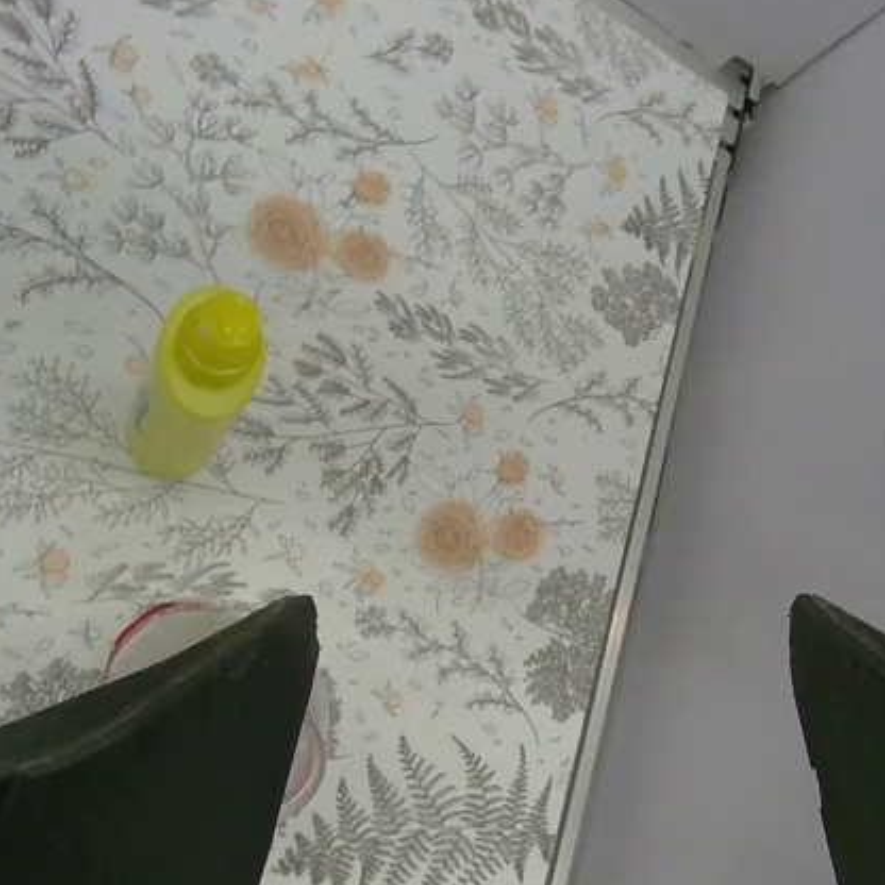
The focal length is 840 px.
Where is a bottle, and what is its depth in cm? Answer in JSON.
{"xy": [205, 371], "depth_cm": 24.5}
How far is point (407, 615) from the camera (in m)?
0.45
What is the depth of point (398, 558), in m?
0.45
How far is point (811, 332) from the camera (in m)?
0.50
